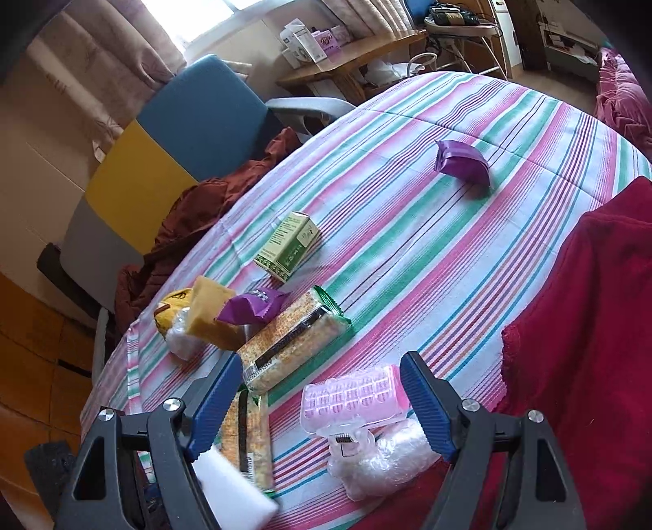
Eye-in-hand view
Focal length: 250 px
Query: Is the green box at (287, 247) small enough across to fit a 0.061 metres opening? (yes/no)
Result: Yes
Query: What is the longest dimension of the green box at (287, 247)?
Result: 0.071 metres
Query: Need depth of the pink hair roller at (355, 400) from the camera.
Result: 0.135 metres
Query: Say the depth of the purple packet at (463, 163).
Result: 0.188 metres
